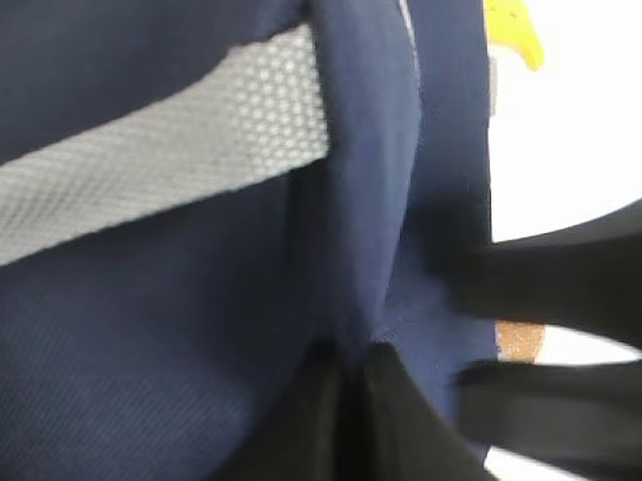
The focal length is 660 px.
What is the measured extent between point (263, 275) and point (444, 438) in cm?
5.6

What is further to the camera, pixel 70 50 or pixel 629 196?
pixel 629 196

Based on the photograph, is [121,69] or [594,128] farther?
[594,128]

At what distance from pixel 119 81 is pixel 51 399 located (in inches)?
2.30

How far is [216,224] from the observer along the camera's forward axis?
126 mm

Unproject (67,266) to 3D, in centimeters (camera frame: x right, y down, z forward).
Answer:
(-4.6, 0.5, 12.2)

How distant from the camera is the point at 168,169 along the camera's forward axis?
0.11 m

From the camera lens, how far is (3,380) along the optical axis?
123 mm

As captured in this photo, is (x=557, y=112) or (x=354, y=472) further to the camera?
(x=557, y=112)

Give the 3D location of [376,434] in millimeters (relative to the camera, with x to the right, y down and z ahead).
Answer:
(7, 25, 85)

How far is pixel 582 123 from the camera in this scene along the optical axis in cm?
48.0

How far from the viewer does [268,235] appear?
0.13 metres

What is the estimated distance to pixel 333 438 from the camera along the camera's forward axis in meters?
0.09

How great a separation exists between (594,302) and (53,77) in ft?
0.52

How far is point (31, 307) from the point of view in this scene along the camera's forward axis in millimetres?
122

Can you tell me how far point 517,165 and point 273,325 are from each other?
0.37m

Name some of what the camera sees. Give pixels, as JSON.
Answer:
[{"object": "grey mesh strap", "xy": [115, 174]}]

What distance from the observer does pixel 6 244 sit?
0.11m
